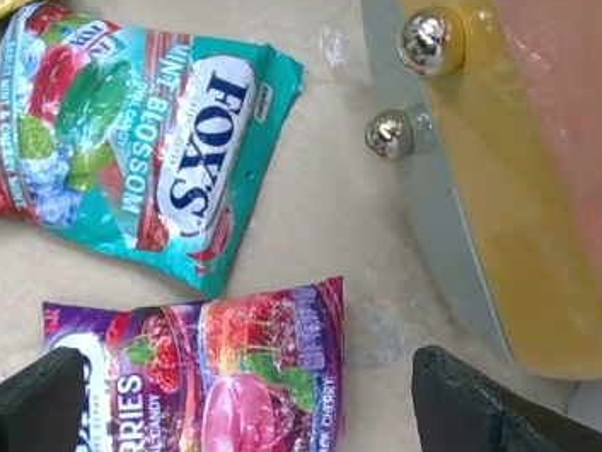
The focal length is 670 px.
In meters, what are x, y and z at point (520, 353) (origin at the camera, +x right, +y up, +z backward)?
(0.076, -0.044, -0.234)

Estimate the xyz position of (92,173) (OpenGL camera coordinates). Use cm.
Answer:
(-10.0, 2.5, -31.9)

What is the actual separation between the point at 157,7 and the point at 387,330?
0.219 m

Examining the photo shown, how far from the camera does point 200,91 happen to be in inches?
13.08

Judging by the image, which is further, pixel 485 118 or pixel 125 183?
pixel 125 183

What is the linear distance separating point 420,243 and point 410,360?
0.060 meters

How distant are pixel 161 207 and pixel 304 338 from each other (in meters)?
0.094

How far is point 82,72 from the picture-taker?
0.327 m

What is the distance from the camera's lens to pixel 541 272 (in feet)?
0.669

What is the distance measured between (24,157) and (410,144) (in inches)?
7.07

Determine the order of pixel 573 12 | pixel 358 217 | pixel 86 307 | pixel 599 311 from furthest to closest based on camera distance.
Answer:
pixel 358 217
pixel 86 307
pixel 599 311
pixel 573 12

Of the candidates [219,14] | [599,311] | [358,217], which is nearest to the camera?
[599,311]

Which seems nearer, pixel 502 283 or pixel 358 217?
pixel 502 283

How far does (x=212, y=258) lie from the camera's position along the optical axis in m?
0.320

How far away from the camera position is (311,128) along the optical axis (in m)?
0.364

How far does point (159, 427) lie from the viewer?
0.931 ft

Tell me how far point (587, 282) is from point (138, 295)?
0.731ft

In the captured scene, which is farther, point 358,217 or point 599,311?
point 358,217

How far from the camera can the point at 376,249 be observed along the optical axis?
1.138ft

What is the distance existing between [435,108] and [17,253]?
222 mm

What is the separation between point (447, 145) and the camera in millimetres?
254

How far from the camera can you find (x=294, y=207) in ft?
1.154

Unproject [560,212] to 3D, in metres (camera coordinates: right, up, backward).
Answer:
(0.069, 0.003, -0.184)
